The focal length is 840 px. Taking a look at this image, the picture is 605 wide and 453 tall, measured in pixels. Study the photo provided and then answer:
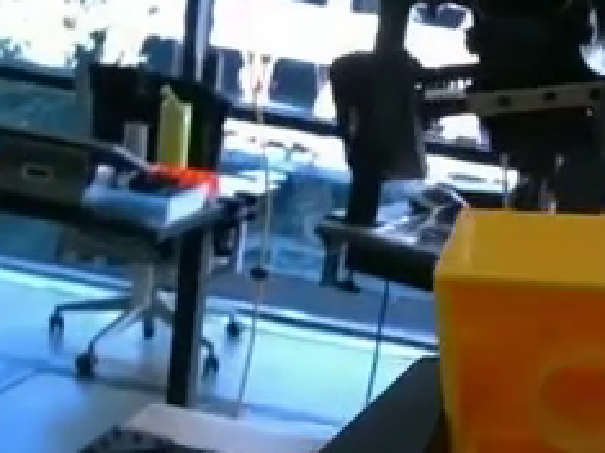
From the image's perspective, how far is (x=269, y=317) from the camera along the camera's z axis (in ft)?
11.222

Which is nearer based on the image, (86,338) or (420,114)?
(420,114)

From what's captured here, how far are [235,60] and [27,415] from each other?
1636 millimetres

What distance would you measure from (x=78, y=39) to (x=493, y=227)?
3880mm

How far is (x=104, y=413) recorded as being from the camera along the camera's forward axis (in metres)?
2.776

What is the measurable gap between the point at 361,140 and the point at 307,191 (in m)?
3.119

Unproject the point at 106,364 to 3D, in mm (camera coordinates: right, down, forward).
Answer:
(-658, 486, 3139)

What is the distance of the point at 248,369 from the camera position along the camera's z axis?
116.63 inches

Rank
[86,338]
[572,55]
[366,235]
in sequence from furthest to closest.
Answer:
[86,338] > [366,235] > [572,55]

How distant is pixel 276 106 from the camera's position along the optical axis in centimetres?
360.5

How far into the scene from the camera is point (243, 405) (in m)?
2.695

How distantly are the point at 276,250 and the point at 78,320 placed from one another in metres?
0.790

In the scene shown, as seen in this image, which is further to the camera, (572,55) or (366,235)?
(366,235)

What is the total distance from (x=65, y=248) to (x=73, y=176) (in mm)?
1206

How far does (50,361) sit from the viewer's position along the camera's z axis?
314.8cm

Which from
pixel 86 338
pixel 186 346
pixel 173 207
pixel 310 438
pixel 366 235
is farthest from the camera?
pixel 86 338

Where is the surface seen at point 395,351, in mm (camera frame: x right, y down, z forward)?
(358, 479, 3198)

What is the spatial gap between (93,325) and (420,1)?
2.541 m

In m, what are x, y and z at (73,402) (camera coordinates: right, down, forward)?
(-0.696, 0.559, 2.843)

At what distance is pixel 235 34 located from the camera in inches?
142.31

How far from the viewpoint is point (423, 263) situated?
1.163m

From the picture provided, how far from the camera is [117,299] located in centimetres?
349.0

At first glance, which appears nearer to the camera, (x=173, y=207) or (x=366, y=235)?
(x=366, y=235)
